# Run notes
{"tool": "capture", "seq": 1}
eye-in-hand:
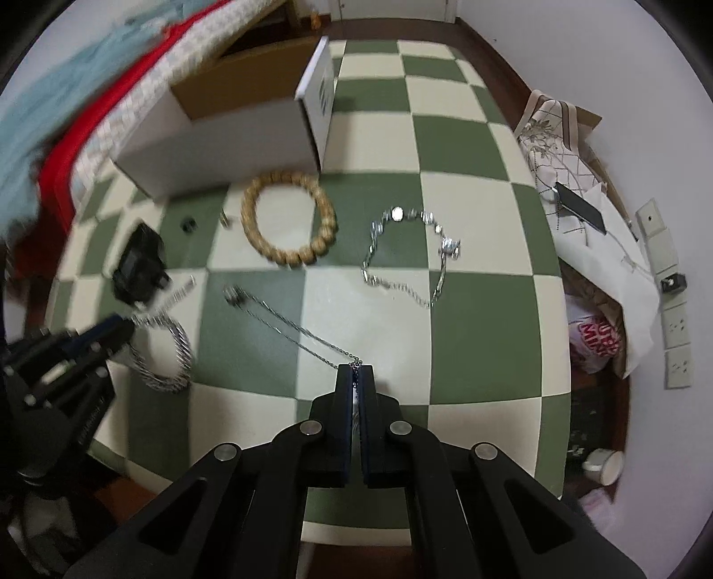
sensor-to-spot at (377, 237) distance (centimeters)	17.1
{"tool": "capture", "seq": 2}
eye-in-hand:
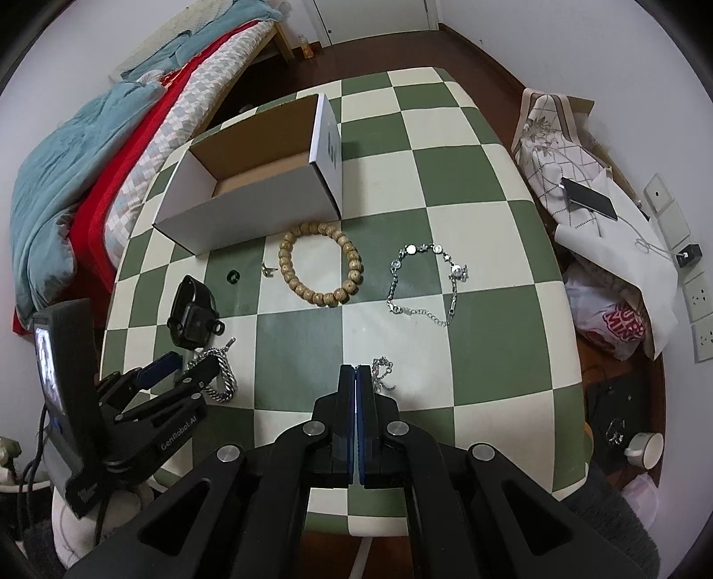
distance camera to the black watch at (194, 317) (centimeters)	21.2
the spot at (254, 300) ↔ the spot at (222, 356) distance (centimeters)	5.8
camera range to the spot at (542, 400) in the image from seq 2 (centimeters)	14.9
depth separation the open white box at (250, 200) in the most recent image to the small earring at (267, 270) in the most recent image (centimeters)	3.5
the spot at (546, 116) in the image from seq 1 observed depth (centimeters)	41.3
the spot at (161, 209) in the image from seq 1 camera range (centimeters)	20.0
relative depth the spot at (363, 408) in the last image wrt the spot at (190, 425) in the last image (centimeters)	-5.0
